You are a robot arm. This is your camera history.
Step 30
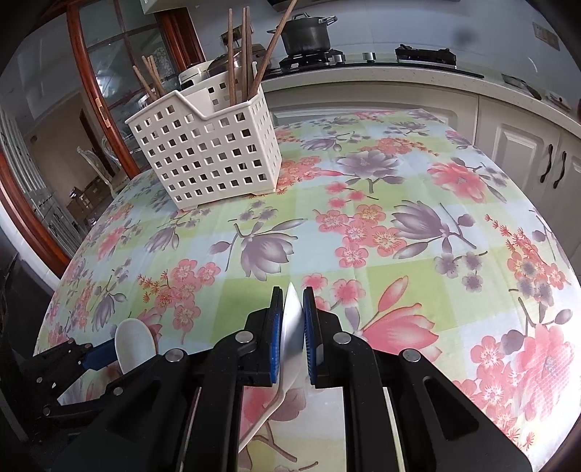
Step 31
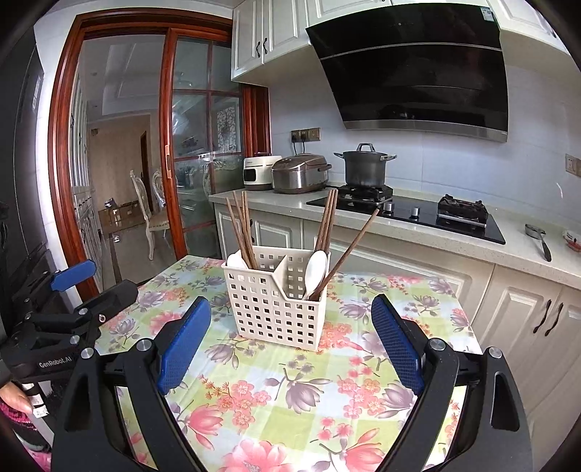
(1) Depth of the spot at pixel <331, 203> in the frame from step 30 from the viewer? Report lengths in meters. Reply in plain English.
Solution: The spot at pixel <331, 203> in the frame from step 30 sits about 0.216 meters away.
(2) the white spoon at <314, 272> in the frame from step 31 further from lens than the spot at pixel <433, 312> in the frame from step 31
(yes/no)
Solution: No.
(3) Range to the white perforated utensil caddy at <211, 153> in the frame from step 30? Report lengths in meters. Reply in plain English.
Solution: Estimated at 0.214 meters.
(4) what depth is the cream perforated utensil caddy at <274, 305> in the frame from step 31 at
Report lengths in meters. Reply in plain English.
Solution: Somewhere near 0.316 meters.
